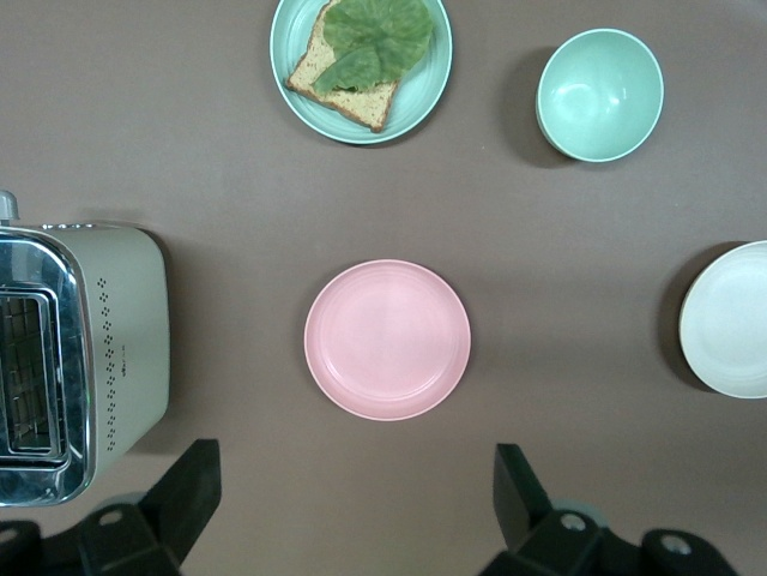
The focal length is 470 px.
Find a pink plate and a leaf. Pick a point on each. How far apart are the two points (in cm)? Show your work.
Pink plate: pixel (387, 340), depth ~ 57.8 cm
Leaf: pixel (362, 66), depth ~ 49.6 cm
Difference in the image plane ~ 30.3 cm
Depth difference = 57.8 - 49.6 = 8.2 cm
Total distance = sqrt(difference in the image plane**2 + depth difference**2) = sqrt(30.3**2 + 8.2**2) = 31.4 cm
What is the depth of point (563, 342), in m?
0.586
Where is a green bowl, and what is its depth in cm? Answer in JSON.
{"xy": [598, 93], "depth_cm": 52.8}
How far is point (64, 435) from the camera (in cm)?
40.9
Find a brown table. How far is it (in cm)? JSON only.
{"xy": [215, 143], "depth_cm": 54.1}
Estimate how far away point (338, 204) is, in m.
0.556
